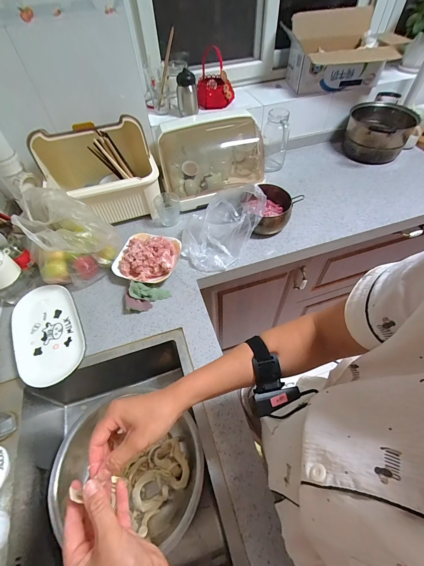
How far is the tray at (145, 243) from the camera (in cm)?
75.9
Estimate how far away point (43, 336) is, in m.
0.641
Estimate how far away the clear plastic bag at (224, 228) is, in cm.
77.6
